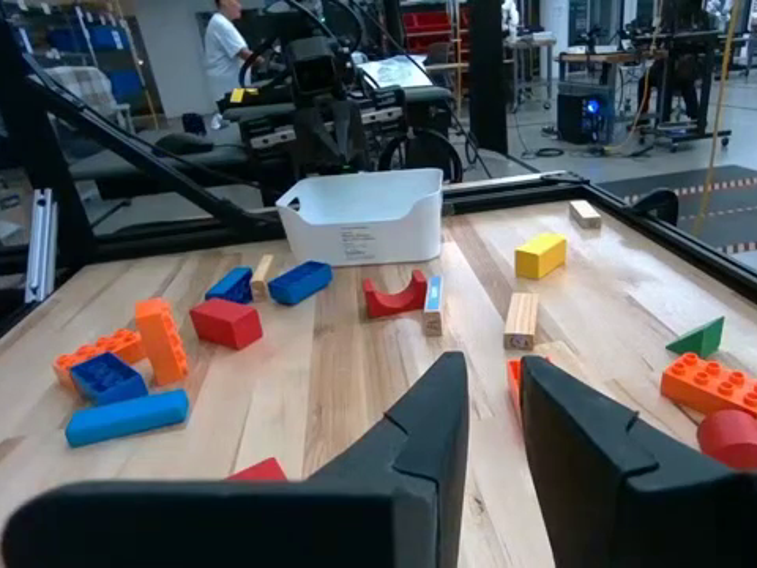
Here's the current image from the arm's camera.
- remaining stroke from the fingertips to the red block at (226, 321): 12 inches.
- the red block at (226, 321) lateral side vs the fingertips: Left.
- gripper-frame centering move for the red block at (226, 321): Left: 8 inches / down: 5 inches.
